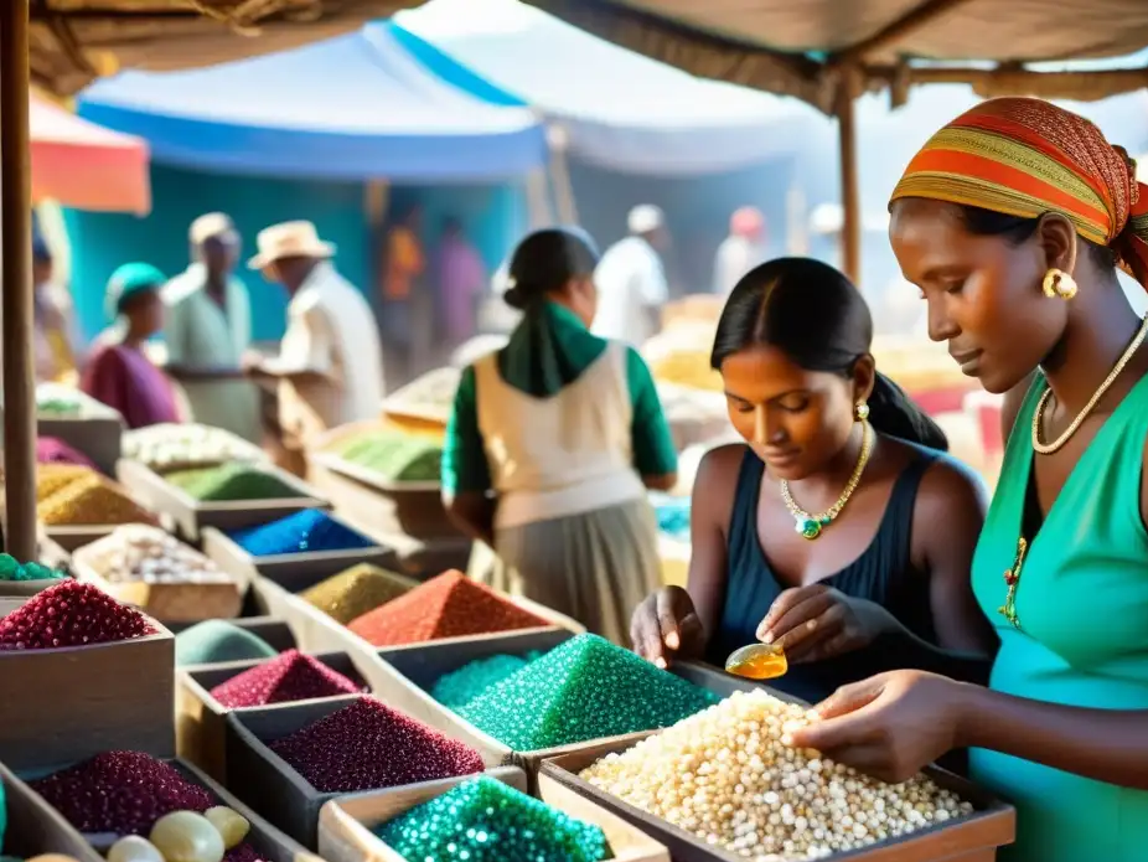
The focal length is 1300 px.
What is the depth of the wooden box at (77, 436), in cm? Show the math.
Endpoints: (37, 419), (116, 466)
Physical size ≈ 31.7 cm
Size in the image = √((116 − 37)² + (466 − 419)²) = 92 px
Depth = focal length × physical size ÷ size in the image = 1300 × 31.7 ÷ 92 = 447.9 cm
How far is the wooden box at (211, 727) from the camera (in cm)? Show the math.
Endpoints: (175, 705), (364, 689)
Physical size ≈ 28.1 cm
Size in the image = √((364 − 175)² + (705 − 689)²) = 190 px
Depth = focal length × physical size ÷ size in the image = 1300 × 28.1 ÷ 190 = 192.3 cm
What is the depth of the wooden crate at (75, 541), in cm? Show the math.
Endpoints: (44, 529), (117, 526)
Physical size ≈ 18.5 cm
Size in the image = √((117 − 44)² + (529 − 526)²) = 73 px
Depth = focal length × physical size ÷ size in the image = 1300 × 18.5 ÷ 73 = 329.5 cm
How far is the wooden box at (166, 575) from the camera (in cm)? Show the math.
Endpoints: (95, 540), (237, 616)
Physical size ≈ 35.4 cm
Size in the image = √((237 − 95)² + (616 − 540)²) = 161 px
Depth = focal length × physical size ÷ size in the image = 1300 × 35.4 ÷ 161 = 285.8 cm
